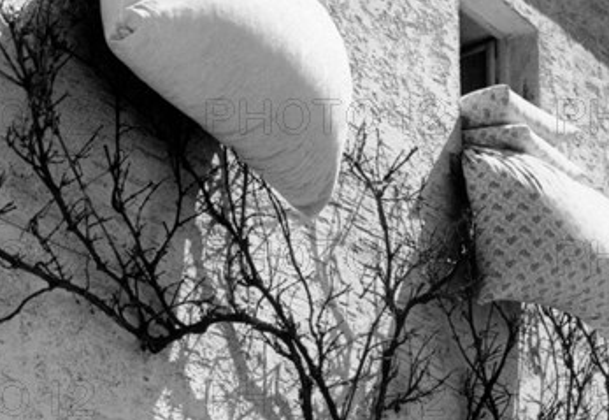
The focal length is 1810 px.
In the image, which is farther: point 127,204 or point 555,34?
point 555,34

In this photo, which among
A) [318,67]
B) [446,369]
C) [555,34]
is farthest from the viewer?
[555,34]

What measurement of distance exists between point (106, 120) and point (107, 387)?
2.72 feet

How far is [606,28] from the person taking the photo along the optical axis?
30.7ft

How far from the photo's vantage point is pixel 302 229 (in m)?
6.41

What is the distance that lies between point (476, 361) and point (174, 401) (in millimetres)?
2001

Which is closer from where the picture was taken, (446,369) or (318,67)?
(318,67)

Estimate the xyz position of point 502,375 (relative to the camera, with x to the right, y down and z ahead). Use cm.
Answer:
(83, 69, 761)

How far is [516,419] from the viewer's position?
7.68 metres

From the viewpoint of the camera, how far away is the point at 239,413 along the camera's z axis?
5.95m

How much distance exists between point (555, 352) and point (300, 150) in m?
2.75

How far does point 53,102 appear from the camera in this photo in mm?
5314

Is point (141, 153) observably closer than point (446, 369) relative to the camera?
Yes

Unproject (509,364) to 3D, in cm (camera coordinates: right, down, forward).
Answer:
(87, 66, 769)

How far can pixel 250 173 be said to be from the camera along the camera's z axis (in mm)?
6152

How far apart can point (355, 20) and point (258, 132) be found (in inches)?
61.5

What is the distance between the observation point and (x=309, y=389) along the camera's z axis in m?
6.10

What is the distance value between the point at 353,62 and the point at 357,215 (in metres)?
0.61

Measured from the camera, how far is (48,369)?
5183 millimetres

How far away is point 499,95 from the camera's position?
24.9 ft

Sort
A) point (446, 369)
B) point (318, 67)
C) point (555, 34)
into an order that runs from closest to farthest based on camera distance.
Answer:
1. point (318, 67)
2. point (446, 369)
3. point (555, 34)

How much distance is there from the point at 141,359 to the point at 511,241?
2.22 meters

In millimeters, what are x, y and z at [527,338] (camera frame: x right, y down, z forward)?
(975, 561, 7905)
